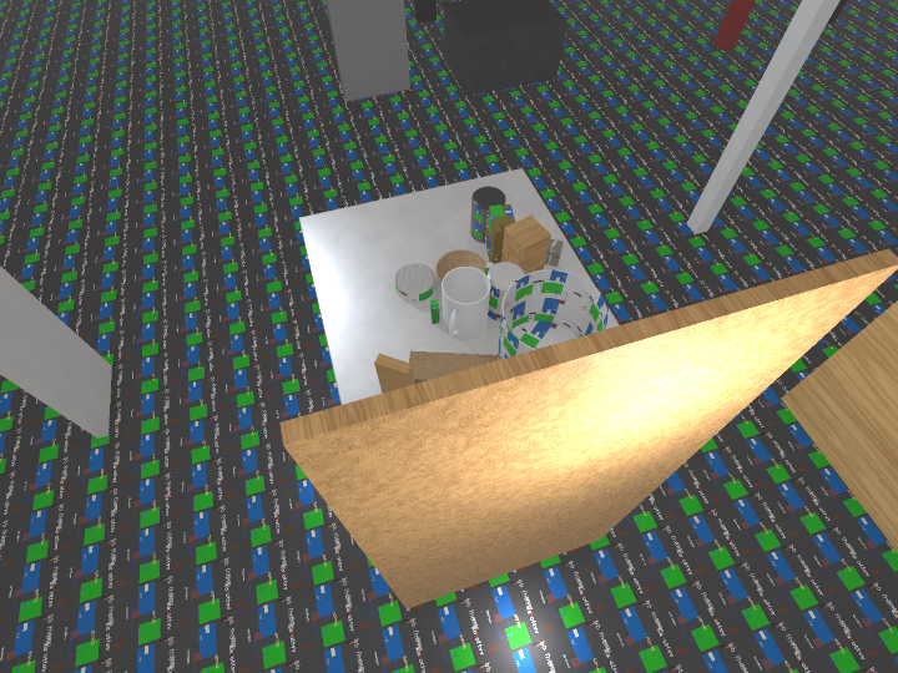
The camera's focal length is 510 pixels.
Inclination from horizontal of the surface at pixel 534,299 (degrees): 88
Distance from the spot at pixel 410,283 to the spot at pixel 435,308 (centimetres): 9.7
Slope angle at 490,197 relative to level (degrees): 0
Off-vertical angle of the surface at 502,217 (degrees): 90
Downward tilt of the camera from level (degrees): 57
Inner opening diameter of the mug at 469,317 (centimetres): 8.7
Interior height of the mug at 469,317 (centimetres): 11.7
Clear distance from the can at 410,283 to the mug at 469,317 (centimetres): 5.2
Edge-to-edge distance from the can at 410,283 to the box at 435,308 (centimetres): 4.0
